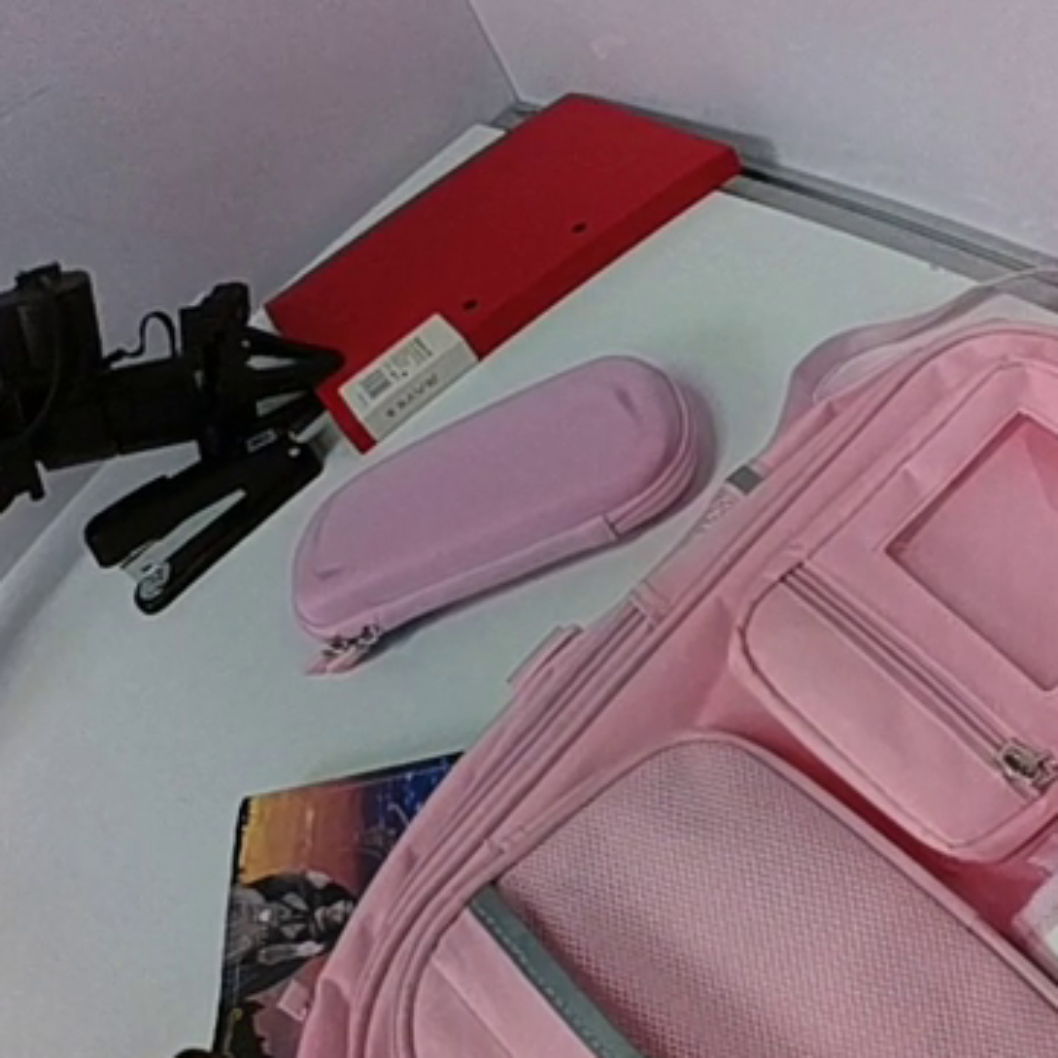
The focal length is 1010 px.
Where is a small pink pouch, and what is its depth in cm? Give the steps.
Pixel: (572, 461)
Opposite edges: (296, 596), (696, 405)
Size in the image = √((696 - 296)² + (596 - 405)²) = 443 px
Real size ≈ 22.4 cm
Distance = focal length · real size / size in the image = 1010 · 22.4 / 443 = 51.1 cm
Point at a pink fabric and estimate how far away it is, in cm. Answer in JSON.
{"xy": [820, 986], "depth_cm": 25.8}
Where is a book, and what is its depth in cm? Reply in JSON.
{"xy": [313, 846], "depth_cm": 42.3}
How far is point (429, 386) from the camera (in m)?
0.60
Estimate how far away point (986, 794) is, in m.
0.28
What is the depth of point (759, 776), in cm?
29.1
